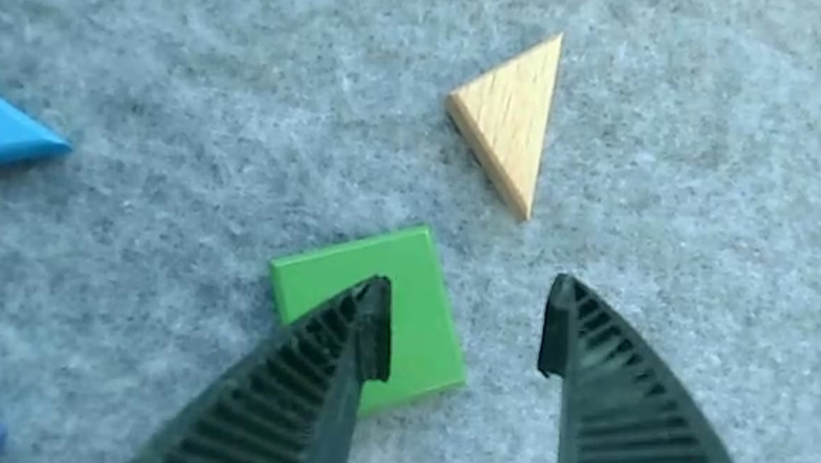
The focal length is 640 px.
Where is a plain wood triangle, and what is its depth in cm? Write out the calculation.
Pixel: (514, 118)
Edge pixels: (447, 109), (546, 127)
Apparent size = sqrt((546 - 447)**2 + (127 - 109)**2) = 101 px
Real size ~ 2.4 cm
Depth = focal length * real size / apparent size = 640 * 2.4 / 101 = 15.2 cm
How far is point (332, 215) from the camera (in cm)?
14.6
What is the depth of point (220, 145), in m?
0.144
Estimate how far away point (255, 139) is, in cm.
14.6
